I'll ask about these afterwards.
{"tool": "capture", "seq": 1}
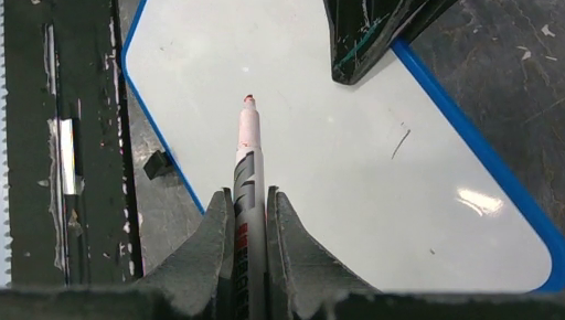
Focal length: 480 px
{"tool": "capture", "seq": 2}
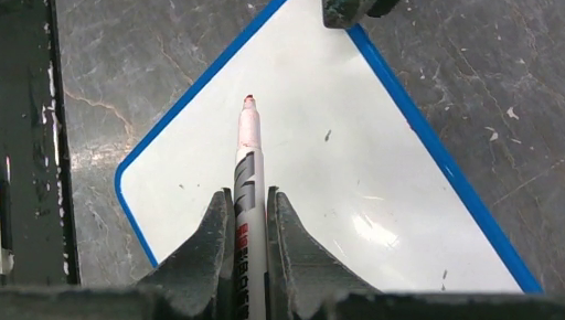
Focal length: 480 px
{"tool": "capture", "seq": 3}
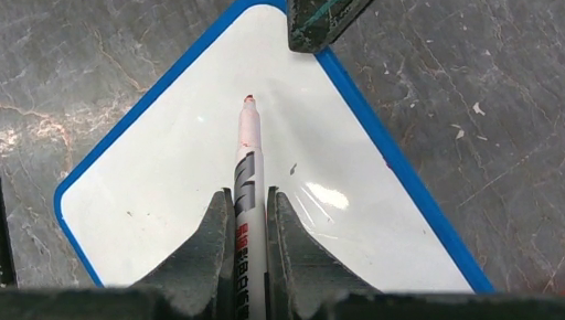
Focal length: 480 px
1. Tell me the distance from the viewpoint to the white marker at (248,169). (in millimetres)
155
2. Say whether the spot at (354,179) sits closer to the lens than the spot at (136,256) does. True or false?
true
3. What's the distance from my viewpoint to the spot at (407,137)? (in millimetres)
359
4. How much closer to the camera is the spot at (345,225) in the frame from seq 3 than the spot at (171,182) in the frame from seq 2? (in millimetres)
95
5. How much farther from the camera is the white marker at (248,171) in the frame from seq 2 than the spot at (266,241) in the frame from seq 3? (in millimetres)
48
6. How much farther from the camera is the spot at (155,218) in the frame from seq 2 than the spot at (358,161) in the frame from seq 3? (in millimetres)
121
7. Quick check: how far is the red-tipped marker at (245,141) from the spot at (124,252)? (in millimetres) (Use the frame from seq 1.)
272
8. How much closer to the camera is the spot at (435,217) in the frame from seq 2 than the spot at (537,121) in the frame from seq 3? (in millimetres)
159
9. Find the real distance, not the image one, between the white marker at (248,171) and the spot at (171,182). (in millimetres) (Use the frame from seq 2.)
157
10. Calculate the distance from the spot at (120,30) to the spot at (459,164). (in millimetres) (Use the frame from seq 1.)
339
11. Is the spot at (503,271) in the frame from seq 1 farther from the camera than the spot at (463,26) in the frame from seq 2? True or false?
false
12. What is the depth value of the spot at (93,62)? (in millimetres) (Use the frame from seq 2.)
376
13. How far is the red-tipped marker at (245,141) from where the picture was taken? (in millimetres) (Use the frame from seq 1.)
165
